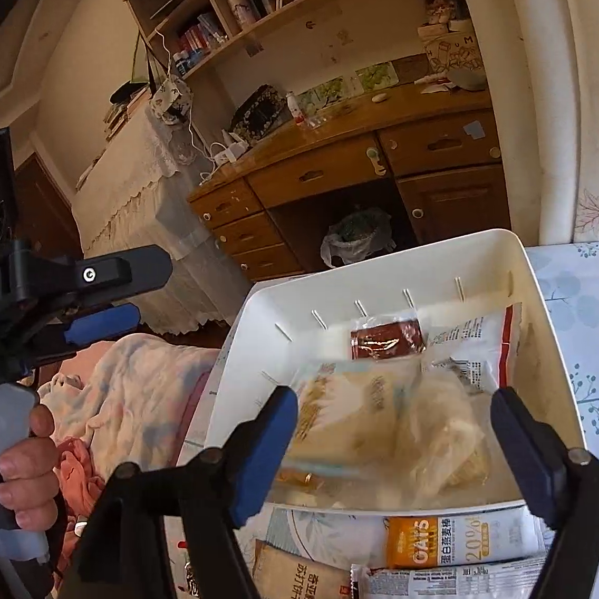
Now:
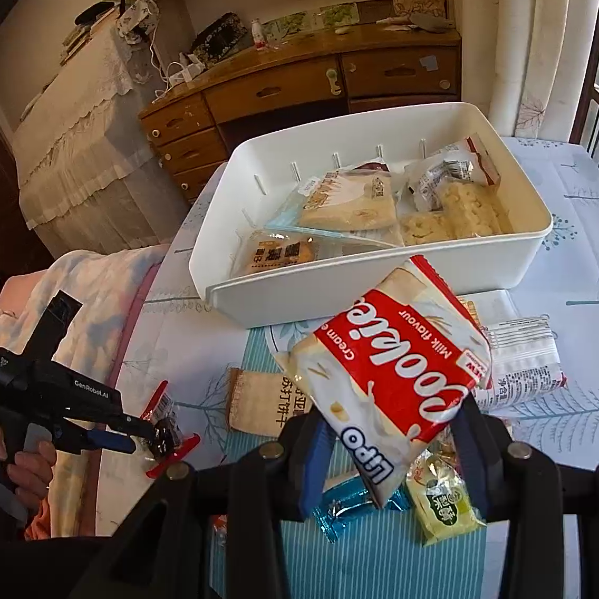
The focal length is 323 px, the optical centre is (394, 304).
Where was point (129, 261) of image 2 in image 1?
[180, 367]
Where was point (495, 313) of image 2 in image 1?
[510, 538]
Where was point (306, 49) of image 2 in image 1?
[343, 126]
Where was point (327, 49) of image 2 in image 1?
[364, 125]
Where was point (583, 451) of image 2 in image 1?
out of view
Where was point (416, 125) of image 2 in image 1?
[446, 264]
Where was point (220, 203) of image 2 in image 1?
[231, 381]
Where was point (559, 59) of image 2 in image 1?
out of view
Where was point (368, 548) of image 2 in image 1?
out of view
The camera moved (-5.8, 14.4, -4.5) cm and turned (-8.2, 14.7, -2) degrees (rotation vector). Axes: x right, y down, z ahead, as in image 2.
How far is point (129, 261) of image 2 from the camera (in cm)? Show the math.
Same point in image 1: (180, 367)
Lens distortion: too large to triangulate
Depth ≈ 54.8 cm
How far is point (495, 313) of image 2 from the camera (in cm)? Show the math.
Same point in image 1: (510, 538)
Lens distortion: too large to triangulate
Depth ≈ 27.3 cm
